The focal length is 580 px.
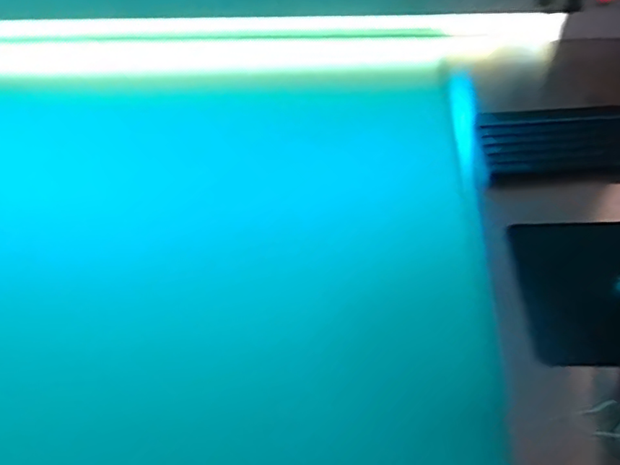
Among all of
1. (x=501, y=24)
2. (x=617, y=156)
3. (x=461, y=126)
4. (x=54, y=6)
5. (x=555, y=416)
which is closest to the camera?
(x=555, y=416)

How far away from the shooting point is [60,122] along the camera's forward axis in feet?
3.59

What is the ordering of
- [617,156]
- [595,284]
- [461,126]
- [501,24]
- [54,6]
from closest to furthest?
1. [595,284]
2. [617,156]
3. [461,126]
4. [501,24]
5. [54,6]

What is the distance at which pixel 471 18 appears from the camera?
103.5 centimetres

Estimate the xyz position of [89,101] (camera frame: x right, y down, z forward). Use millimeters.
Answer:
(-419, -249, 1106)

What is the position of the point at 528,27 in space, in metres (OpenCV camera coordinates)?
(0.392, -0.367, 1.045)

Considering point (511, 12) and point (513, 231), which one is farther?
point (511, 12)

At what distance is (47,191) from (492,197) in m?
0.77

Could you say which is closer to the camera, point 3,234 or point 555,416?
point 555,416

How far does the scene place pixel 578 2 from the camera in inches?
37.98

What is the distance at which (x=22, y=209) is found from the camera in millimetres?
1027

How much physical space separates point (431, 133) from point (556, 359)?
0.45 m

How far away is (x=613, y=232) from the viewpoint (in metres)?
0.78

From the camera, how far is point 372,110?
3.443ft

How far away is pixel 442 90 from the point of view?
0.97 m

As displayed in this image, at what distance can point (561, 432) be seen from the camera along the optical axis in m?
0.65

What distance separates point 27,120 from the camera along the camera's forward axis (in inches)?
43.39

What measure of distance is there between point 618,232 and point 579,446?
29.7cm

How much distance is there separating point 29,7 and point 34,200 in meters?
0.62

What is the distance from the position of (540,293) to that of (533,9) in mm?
523

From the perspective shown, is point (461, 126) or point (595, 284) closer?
point (595, 284)

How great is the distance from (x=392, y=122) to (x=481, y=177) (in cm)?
22.1

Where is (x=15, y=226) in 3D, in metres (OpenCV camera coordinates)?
(-0.513, -0.011, 1.016)
